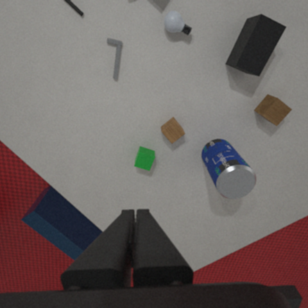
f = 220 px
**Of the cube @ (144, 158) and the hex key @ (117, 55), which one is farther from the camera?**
The cube

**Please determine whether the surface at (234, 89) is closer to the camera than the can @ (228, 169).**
No

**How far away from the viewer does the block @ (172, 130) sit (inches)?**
16.0 in

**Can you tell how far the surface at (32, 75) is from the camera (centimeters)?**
39.1 cm

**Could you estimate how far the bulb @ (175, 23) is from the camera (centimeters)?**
33.5 cm

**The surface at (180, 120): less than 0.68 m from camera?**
Yes

